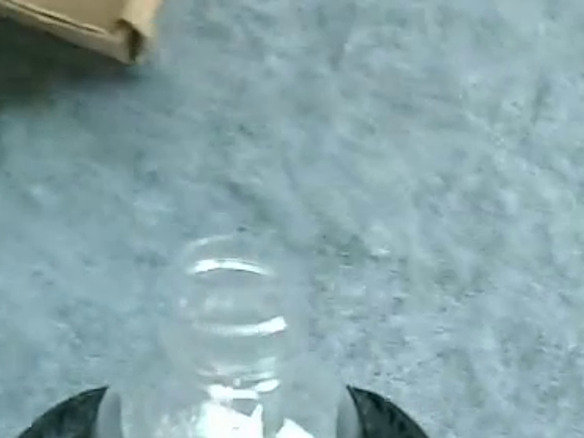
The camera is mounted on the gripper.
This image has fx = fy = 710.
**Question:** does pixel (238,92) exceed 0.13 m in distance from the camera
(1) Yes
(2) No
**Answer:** 1

